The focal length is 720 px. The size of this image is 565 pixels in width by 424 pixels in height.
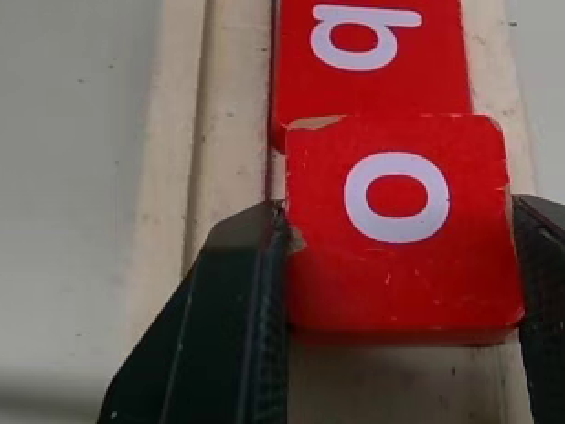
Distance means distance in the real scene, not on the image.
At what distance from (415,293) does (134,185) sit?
5.1 centimetres

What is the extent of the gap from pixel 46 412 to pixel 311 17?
0.236ft

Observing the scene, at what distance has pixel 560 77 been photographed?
130 mm

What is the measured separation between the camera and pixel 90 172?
11.7cm

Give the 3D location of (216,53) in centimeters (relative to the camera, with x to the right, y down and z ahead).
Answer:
(-1.1, -2.8, 12.4)

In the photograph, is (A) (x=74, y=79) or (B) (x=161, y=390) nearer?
(B) (x=161, y=390)

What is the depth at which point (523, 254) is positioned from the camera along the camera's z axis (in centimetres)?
9.0

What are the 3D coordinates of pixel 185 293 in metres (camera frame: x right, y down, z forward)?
(-0.010, 0.008, 0.076)

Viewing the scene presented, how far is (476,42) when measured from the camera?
0.419ft

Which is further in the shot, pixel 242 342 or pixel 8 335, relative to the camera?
pixel 8 335

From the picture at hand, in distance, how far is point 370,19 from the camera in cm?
11.8

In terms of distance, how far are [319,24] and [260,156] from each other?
24 mm

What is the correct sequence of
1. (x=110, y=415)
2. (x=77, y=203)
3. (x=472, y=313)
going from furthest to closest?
(x=77, y=203) > (x=472, y=313) > (x=110, y=415)

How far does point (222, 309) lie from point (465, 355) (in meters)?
0.049

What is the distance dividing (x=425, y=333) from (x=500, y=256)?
1.4 cm

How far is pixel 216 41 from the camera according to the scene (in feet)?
0.410

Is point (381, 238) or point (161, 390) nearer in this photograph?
point (161, 390)

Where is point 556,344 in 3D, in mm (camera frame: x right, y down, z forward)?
(30, 15, 79)

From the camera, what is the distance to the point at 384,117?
0.357ft

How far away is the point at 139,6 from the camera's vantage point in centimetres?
13.2

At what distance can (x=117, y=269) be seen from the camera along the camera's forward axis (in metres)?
0.111

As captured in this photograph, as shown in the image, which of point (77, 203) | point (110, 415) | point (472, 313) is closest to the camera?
point (110, 415)

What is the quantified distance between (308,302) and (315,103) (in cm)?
3.5
